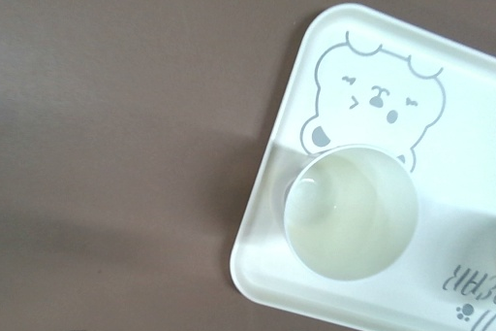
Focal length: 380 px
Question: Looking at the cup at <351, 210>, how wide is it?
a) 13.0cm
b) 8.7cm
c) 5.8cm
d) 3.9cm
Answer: b

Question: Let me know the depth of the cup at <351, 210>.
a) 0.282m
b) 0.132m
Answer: a

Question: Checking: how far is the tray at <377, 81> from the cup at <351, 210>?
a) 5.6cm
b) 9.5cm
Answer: b

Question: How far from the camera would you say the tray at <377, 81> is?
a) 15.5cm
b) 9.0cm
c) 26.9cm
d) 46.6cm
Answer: c

